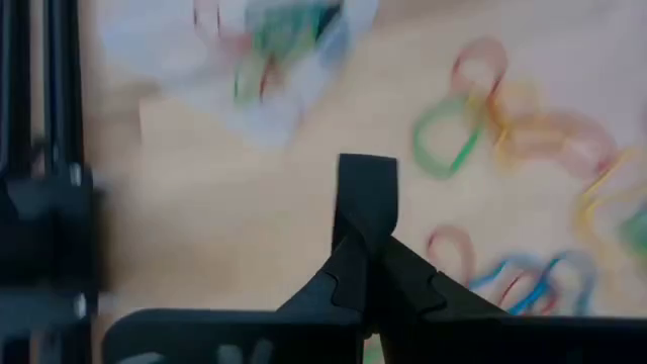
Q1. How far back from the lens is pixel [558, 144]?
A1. 25.1cm.

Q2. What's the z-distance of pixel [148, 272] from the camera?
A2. 26.9cm.

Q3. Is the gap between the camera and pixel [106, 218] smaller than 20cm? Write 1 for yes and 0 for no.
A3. 0

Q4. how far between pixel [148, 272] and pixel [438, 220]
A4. 23.8cm.

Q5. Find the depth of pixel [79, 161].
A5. 29.6cm.

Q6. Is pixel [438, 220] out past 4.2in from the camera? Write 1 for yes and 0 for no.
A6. 1

